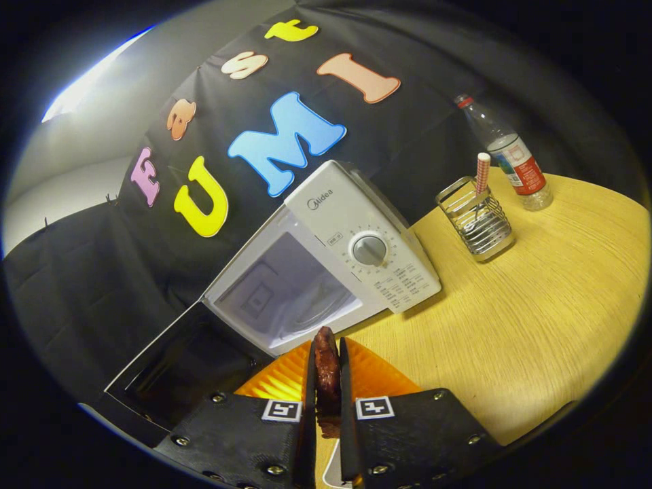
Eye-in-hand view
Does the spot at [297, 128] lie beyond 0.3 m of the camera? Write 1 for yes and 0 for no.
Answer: 1
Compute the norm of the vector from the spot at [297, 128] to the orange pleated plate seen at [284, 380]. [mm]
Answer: The distance is about 729 mm.
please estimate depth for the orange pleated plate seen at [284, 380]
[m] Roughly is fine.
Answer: 0.09 m, roughly.
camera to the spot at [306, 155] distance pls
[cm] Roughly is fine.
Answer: Maybe 64 cm.
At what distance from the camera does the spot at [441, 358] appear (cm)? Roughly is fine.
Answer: I'd estimate 18 cm.
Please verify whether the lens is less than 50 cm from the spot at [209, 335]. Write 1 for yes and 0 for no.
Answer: 1
